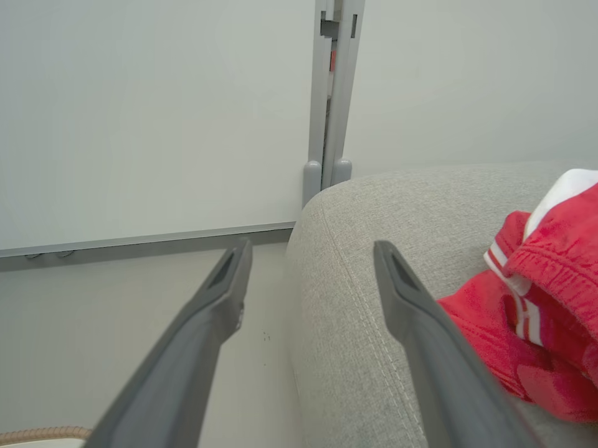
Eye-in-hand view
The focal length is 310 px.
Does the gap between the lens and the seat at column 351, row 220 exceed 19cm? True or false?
true
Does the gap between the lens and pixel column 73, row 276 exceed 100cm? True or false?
false
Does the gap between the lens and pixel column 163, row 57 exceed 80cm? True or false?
false
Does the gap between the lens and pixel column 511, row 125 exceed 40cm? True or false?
true
